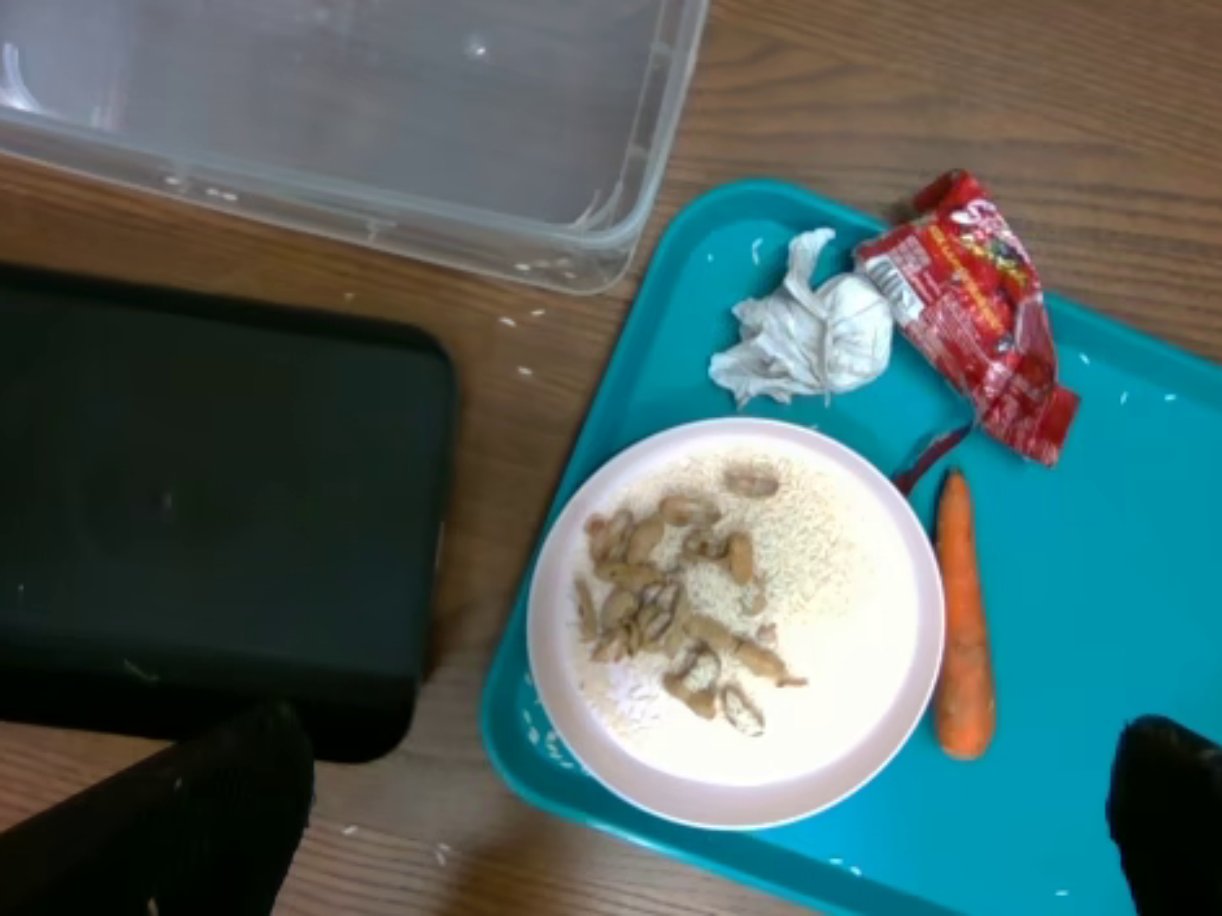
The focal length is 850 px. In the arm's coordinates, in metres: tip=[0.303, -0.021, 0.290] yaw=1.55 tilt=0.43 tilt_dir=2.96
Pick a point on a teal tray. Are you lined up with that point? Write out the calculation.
Teal tray: pixel (1174, 554)
Where the gripper would land: (665, 503)
Error right in the image ≈ 0.246 m
Error up in the image ≈ -0.023 m
Image right, in the arm's axes = (cos(yaw), sin(yaw)) = (cos(1.55), sin(1.55)) = (0.021, 1.000)
Image up, in the arm's axes = (-sin(yaw), cos(yaw)) = (-1.000, 0.021)
Move = error right × image right + error up × image up = 0.246 × (0.021, 1.000) + (-0.023) × (-1.000, 0.021) = (0.028, 0.246) m
Goal = tip + move = (0.303, -0.021) + (0.028, 0.246) = (0.331, 0.225) m
Length of the move = √(0.028² + 0.246²) = 0.248 m
Lined up (within 0.02 m)? 0.248 ≥ 0.02, so no
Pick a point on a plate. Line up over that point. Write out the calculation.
Plate: pixel (706, 803)
Where the gripper would land: (665, 503)
Error right in the image ≈ 0.021 m
Error up in the image ≈ -0.138 m
Image right, in the arm's axes = (cos(yaw), sin(yaw)) = (cos(1.55), sin(1.55)) = (0.021, 1.000)
Image up, in the arm's axes = (-sin(yaw), cos(yaw)) = (-1.000, 0.021)
Move = error right × image right + error up × image up = 0.021 × (0.021, 1.000) + (-0.138) × (-1.000, 0.021) = (0.138, 0.018) m
Goal = tip + move = (0.303, -0.021) + (0.138, 0.018) = (0.441, -0.003) m
Length of the move = √(0.138² + 0.018²) = 0.139 m
Lined up before the move (within 0.02 m)? 0.139 ≥ 0.02, so no
